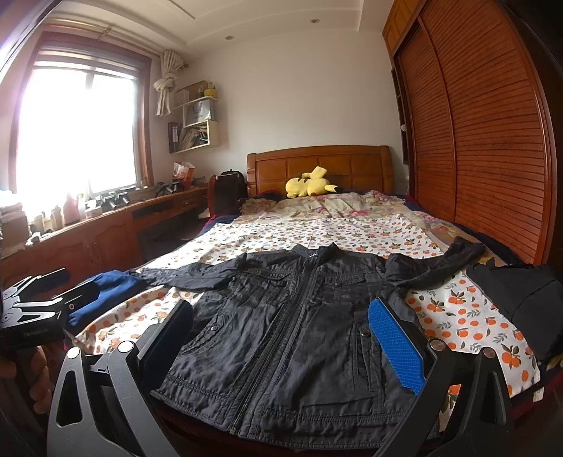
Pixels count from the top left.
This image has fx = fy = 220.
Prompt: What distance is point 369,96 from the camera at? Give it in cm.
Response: about 178 cm

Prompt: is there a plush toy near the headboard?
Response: Yes, a yellow one.

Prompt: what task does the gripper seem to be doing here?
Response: Probably folding a jacket.

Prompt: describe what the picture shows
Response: A bedroom with a dark jacket spread out on a bed with an orange-patterned sheet, gripper jaws in the foreground, a bright window on the left and a wooden slatted wardrobe on the right.

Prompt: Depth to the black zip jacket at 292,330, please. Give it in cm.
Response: about 39 cm

